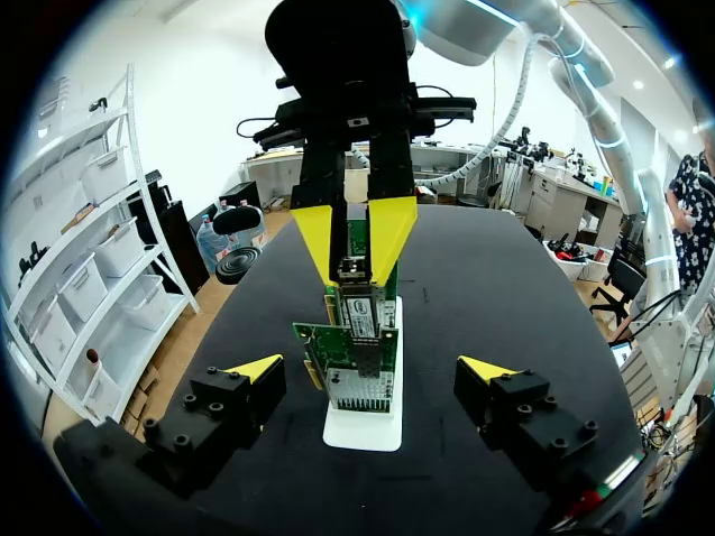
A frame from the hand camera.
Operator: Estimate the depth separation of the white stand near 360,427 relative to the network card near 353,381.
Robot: 4.4 cm
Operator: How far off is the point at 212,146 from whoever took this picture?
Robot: 191.7 cm
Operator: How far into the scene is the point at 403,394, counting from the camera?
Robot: 23.8 cm
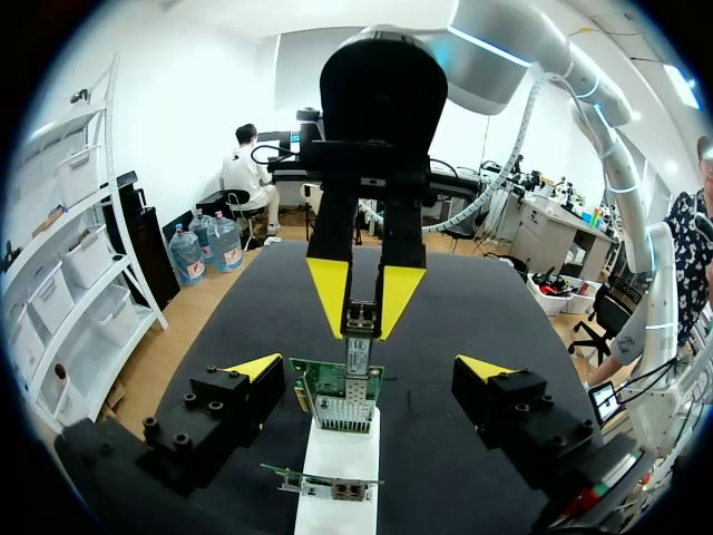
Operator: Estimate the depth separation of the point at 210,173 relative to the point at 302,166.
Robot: 182.9 cm
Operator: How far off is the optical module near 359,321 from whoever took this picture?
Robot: 11.8 cm
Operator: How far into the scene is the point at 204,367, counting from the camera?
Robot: 26.8 cm
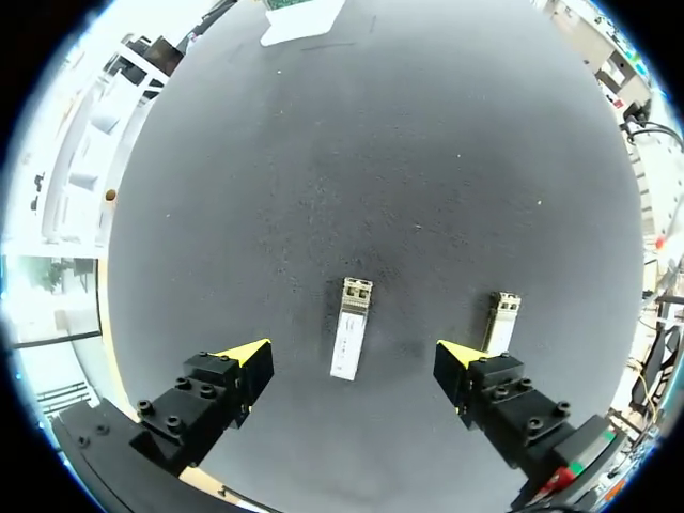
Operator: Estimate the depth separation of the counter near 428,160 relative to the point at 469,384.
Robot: 5.4 cm
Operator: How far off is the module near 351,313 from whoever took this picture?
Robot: 11.6 cm
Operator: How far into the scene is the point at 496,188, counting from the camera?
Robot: 11.2 cm
